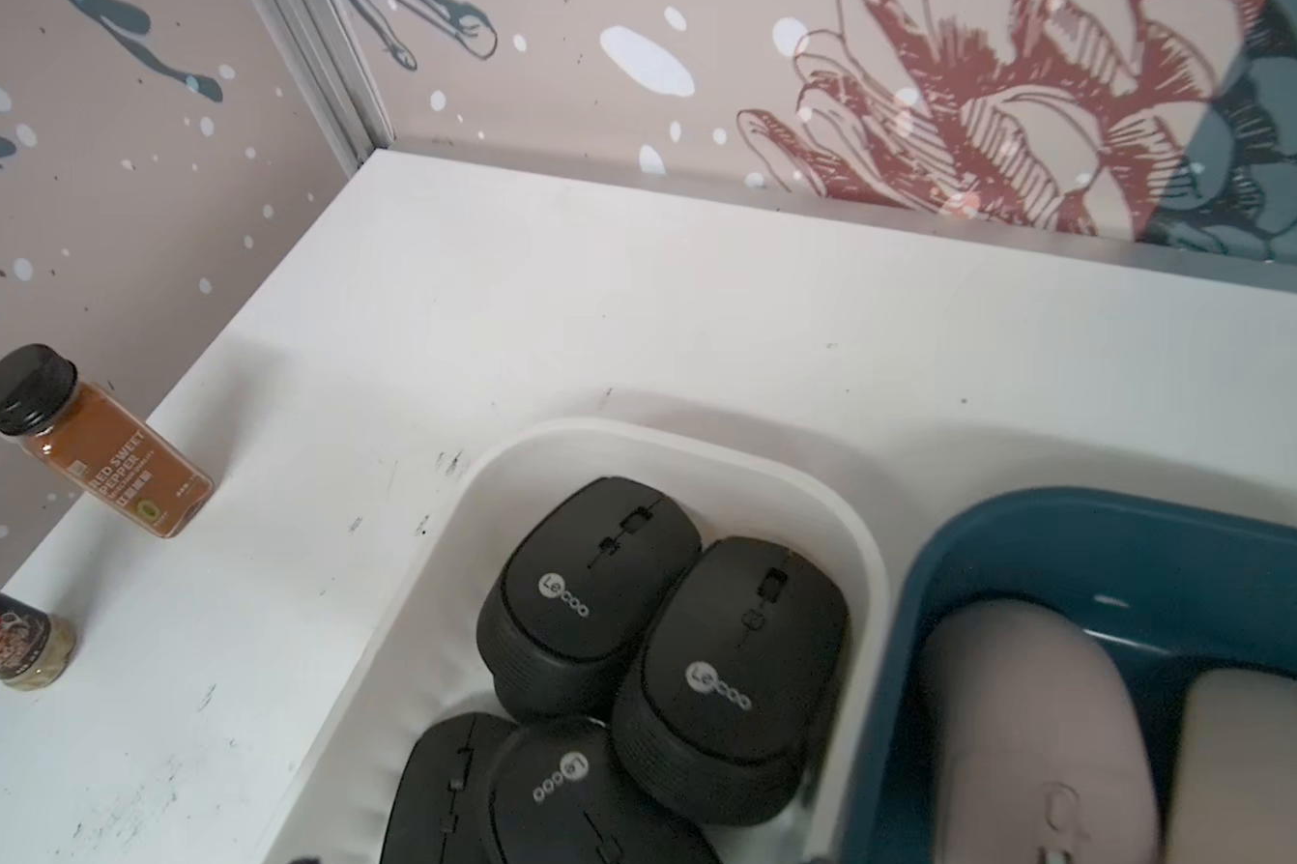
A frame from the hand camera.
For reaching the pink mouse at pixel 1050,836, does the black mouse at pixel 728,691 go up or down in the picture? down
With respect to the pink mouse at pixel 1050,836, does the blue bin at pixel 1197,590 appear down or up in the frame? up
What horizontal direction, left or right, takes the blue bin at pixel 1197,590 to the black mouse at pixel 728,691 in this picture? left
